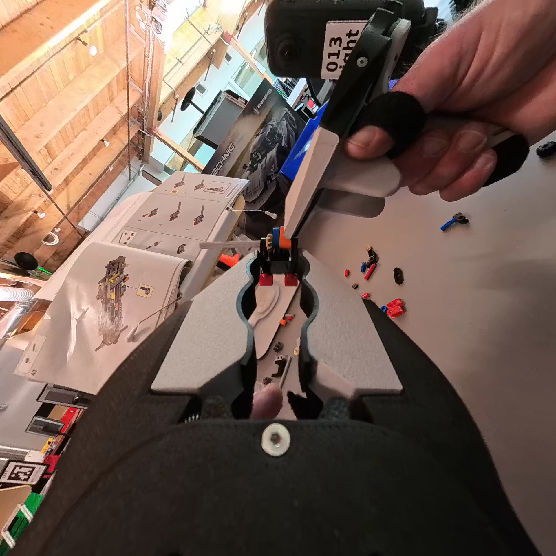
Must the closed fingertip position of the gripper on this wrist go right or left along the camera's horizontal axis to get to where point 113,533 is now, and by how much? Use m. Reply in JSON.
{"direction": "left", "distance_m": 0.027}

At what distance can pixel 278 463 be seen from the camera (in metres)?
0.046

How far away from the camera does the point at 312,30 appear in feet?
0.560

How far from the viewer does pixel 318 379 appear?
0.225 ft

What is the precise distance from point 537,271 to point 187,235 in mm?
448

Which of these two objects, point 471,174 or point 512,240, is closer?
point 471,174

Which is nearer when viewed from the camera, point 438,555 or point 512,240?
point 438,555

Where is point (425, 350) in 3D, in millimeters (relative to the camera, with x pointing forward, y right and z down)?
(218, 137, 68)

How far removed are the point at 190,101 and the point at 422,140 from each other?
4763 millimetres

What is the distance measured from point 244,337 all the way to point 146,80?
663.7 cm

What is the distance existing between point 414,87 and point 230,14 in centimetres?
727.5

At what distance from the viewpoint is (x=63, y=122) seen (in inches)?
143.85

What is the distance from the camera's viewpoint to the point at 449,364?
0.649 ft

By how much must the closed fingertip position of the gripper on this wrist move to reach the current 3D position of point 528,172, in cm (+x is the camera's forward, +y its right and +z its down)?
(7.8, 24.6, -8.8)

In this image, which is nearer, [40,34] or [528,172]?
[528,172]

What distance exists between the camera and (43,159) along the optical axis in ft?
13.564

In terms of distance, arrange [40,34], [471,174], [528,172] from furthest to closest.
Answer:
[40,34] → [528,172] → [471,174]

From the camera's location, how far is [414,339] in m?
0.230

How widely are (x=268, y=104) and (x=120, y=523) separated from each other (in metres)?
0.832

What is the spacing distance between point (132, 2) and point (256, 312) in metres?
5.448

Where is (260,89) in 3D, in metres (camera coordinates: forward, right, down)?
(0.659, -0.050, -0.532)

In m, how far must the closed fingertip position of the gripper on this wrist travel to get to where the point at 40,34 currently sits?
4.593

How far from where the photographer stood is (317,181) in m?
0.136

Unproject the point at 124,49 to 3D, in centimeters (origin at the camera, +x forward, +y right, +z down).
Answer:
(396.9, -261.4, -388.5)

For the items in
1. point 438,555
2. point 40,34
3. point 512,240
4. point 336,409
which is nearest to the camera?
point 438,555

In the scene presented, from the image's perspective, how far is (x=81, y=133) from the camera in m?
4.653

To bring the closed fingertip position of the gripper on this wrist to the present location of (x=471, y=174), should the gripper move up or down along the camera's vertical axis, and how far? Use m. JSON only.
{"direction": "up", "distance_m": 0.051}
